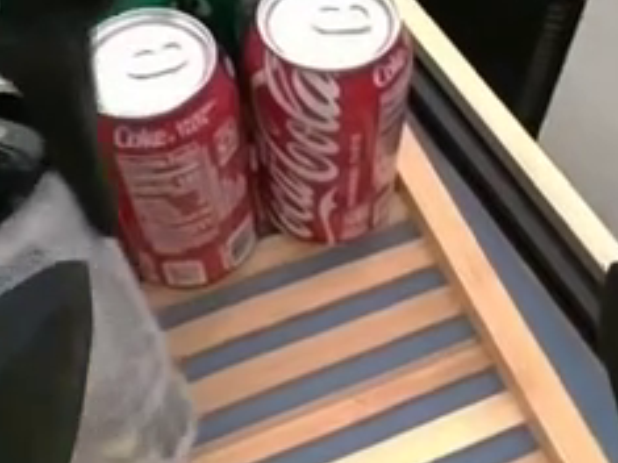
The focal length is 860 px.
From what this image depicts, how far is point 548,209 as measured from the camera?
0.408 meters

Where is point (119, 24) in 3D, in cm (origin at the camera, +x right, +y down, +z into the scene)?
(-7.2, -7.9, 31.7)

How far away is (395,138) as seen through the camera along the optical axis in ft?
1.166

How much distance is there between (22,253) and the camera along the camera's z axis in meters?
0.202

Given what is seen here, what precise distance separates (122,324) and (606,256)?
0.246 m

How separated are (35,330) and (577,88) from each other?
152.9cm

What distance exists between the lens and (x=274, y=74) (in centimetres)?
31.3

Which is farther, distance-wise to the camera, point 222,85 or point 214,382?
point 214,382

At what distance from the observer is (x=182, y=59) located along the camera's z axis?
306 mm

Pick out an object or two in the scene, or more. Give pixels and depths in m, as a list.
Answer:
- red cans (264, 119): 0.335 m
- silver can (114, 369): 0.252 m

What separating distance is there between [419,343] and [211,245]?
101mm

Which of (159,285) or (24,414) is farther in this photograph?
(159,285)

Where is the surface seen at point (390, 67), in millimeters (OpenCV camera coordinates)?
(30, -61, 315)

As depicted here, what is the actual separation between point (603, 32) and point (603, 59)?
66mm

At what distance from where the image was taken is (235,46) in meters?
0.361

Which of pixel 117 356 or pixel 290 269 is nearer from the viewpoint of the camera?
pixel 117 356

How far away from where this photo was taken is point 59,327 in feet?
0.296

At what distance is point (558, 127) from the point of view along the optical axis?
1.464 meters
